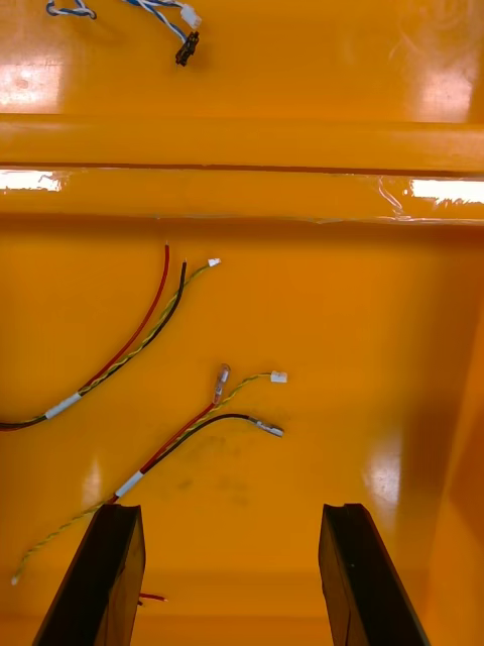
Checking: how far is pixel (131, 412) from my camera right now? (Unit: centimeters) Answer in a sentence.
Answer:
Pixel (131, 412) lies at roughly 23.0 centimetres from the camera.
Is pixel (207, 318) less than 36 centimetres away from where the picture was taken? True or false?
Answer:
true
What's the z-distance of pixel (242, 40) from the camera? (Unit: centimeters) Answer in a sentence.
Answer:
The camera is separated from pixel (242, 40) by 17.8 centimetres.
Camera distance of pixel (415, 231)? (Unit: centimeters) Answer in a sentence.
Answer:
From where the picture was taken, pixel (415, 231) is about 20.5 centimetres away.
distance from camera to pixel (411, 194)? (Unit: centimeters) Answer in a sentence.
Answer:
In this image, the depth of pixel (411, 194) is roughly 13.7 centimetres.
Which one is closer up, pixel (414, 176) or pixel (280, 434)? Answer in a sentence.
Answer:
Looking at pixel (414, 176) and pixel (280, 434), what sits nearer the lens is pixel (414, 176).
